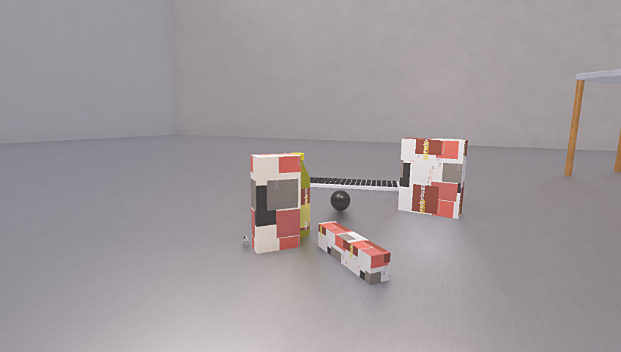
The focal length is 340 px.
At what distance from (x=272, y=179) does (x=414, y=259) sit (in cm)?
30.0

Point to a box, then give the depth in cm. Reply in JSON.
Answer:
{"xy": [433, 176], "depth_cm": 89.7}

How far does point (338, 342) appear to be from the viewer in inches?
15.40

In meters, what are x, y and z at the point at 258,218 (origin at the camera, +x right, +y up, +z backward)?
(-0.095, -0.079, -0.632)

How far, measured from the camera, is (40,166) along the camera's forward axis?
1700 mm

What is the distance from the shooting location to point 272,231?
0.647m

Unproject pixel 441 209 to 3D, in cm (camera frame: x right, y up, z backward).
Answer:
(34.5, -8.7, -89.7)

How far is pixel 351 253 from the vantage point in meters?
0.570

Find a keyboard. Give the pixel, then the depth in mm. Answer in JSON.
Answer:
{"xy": [354, 184], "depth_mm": 1255}

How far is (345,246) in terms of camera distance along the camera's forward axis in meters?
0.586

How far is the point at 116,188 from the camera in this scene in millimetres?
1216

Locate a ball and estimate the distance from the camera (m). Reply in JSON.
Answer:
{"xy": [340, 200], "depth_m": 0.919}

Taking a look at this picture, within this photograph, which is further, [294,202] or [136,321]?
[294,202]

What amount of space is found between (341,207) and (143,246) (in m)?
0.488

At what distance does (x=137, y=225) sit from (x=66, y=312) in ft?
1.220

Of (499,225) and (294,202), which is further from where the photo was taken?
(499,225)

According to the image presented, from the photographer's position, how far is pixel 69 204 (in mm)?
980

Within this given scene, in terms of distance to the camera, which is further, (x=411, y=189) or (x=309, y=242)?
(x=411, y=189)

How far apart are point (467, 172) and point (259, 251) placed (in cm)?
133.3

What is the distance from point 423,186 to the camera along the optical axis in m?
0.914
